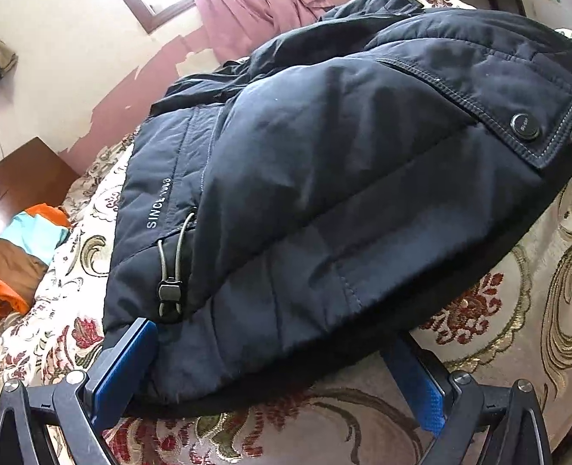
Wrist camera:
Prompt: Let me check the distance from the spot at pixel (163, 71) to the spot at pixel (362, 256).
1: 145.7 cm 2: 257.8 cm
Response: 1: 145.7 cm

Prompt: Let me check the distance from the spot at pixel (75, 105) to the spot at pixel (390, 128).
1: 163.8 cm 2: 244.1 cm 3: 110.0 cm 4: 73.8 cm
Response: 1: 163.8 cm

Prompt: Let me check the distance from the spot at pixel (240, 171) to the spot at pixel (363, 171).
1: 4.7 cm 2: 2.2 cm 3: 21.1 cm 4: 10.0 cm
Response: 1: 4.7 cm

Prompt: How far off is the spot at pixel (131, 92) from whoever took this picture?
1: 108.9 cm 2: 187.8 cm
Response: 1: 108.9 cm

